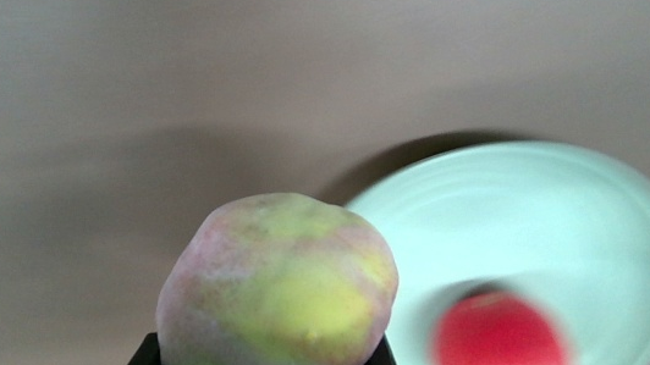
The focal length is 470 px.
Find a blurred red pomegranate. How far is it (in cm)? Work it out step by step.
Location: (502, 354)
Opposite edges: (433, 348), (568, 361)
Size in the image = sqrt((568 - 433)**2 + (361 - 348)**2) = 136 px
Real size ~ 7.0 cm
Depth = focal length * real size / size in the image = 470 * 7.0 / 136 = 24.2 cm
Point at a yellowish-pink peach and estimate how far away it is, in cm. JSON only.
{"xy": [276, 321], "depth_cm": 11.6}
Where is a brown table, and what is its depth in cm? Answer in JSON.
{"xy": [148, 43], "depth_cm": 23.6}
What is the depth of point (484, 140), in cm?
25.5
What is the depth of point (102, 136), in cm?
25.7
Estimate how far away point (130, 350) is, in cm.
32.2
